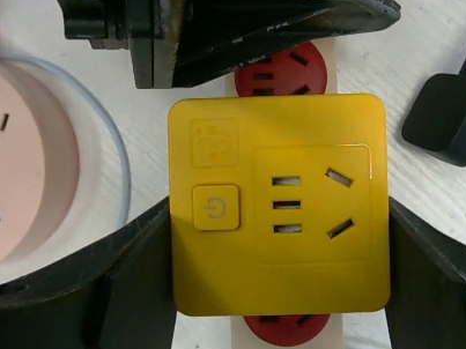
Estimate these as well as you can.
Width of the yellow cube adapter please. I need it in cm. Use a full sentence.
The physical width of the yellow cube adapter comes out to 5.7 cm.

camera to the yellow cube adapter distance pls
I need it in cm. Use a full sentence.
From where the picture was taken, the yellow cube adapter is about 12.0 cm away.

